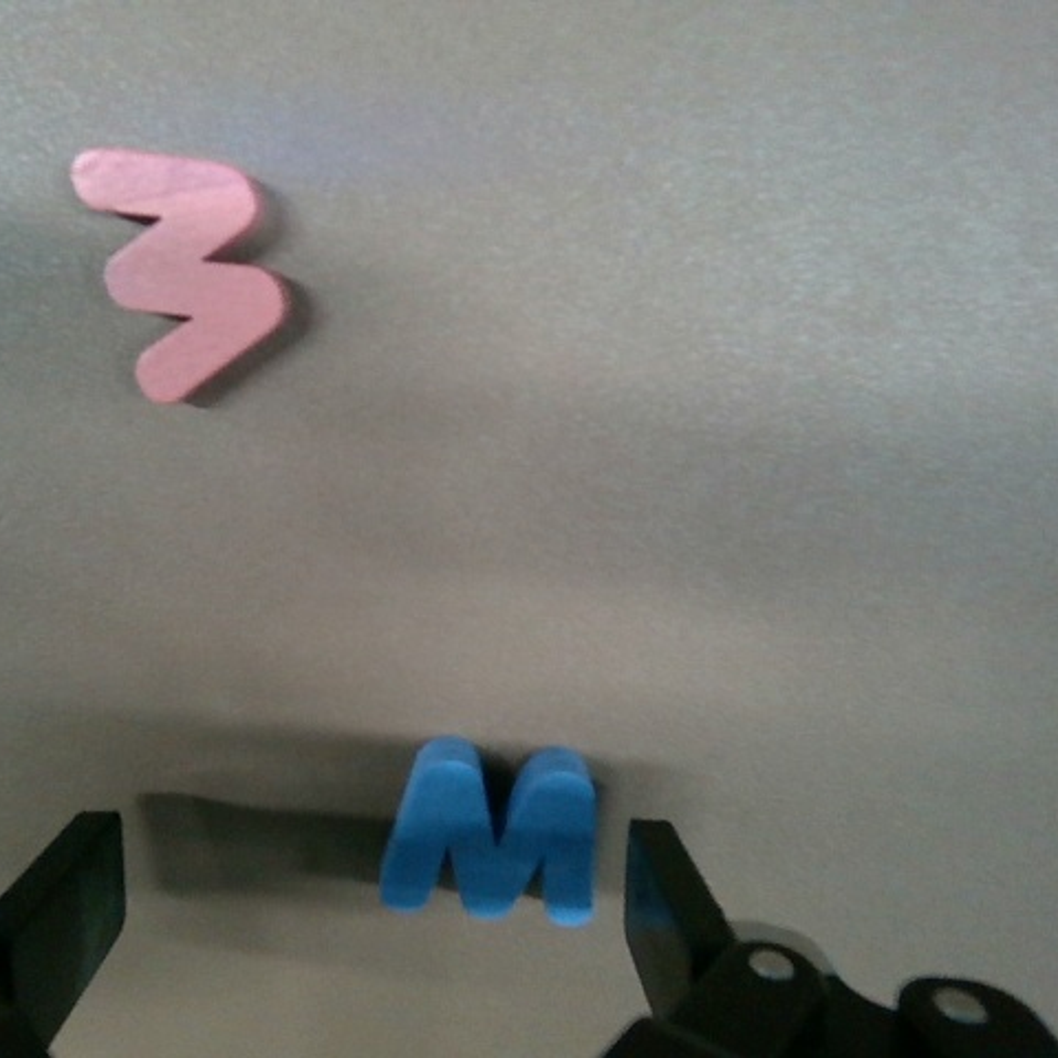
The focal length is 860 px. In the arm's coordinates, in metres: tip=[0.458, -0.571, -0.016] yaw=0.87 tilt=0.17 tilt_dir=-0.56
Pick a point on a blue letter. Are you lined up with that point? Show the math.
Blue letter: at (446, 821)
Going straight down, the gripper lands at: (376, 861)
Offset right in the picture ≈ 0.013 m
Offset up in the picture ≈ 0.017 m
Picture right, in the arm's axes = (cos(yaw), sin(yaw)) = (cos(0.87), sin(0.87)) = (0.645, 0.764)
Picture up, in the arm's axes = (-sin(yaw), cos(yaw)) = (-0.764, 0.645)
Move = offset right × picture right + offset up × picture up = 0.013 × (0.645, 0.764) + 0.017 × (-0.764, 0.645) = (-0.005, 0.021) m
Goal = tip + move = (0.458, -0.571) + (-0.005, 0.021) = (0.453, -0.550) m
Length of the move = √((-0.005)² + 0.021²) = 0.022 m
Lined up (within 0.02 m)? 0.022 ≥ 0.02, so no
